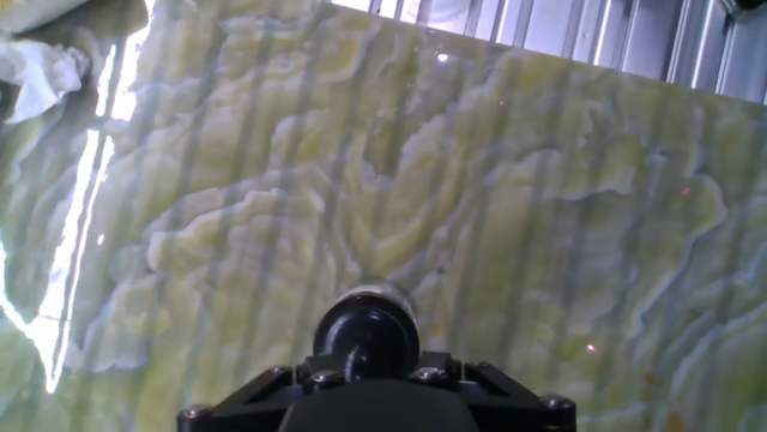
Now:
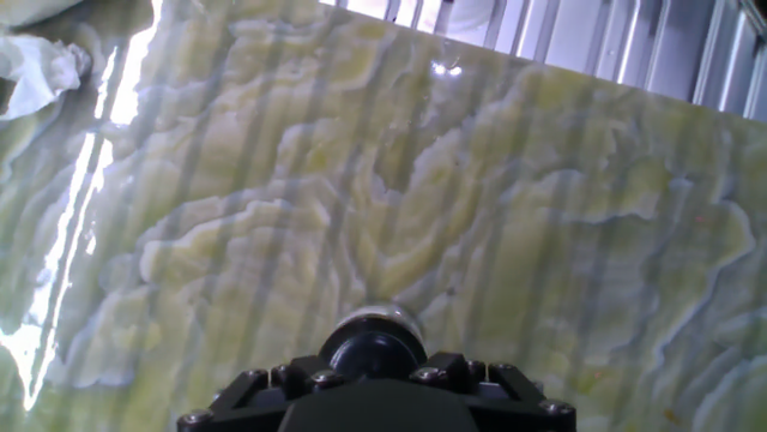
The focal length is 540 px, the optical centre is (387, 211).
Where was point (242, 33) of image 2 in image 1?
[233, 29]
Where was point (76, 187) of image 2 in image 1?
[82, 184]
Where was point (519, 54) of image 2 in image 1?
[498, 40]
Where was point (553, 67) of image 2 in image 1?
[531, 52]
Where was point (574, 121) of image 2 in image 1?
[553, 103]
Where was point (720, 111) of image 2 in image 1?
[692, 88]
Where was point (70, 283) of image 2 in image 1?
[82, 275]
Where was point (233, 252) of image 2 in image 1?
[233, 240]
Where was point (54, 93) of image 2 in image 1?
[57, 95]
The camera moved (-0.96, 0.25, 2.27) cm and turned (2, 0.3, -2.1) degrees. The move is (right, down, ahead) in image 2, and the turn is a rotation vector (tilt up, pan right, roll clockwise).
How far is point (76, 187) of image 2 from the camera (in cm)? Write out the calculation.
In image 1: (82, 184)
Lens distortion: small
Corrected for the turn = (82, 184) rotated by (-2, -0.3, 2.1) degrees = (80, 192)
Disparity in y = 192 - 187 = 5 px, too small to triangulate
Depth ~ 41.6 cm
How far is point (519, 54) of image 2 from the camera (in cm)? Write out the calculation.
In image 1: (498, 40)
Lens distortion: small
Corrected for the turn = (498, 40) rotated by (-2, -0.3, 2.1) degrees = (500, 65)
Disparity in x = 500 - 519 = -19 px
Pixels from centre = 500 - 387 = 113 px
Depth = (focal length * move right - pixels from centre * move ahead) / disparity = (540 * (-0.96) - 113 * 2.27) / (-19) = (-518.4 - 256.51) / (-19) = -774.91 / (-19) = 40.8 cm
